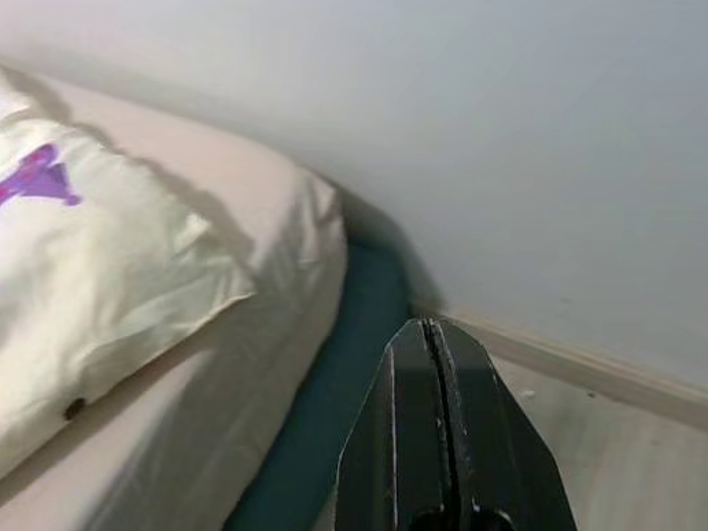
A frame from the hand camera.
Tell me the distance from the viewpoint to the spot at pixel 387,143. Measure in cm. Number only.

56.9

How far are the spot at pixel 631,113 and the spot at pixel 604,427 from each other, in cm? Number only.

47.9

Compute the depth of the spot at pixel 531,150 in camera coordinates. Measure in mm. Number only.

480

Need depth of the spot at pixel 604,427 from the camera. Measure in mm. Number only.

726

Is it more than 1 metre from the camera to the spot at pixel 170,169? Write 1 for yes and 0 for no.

0

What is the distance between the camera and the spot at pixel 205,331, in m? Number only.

0.472

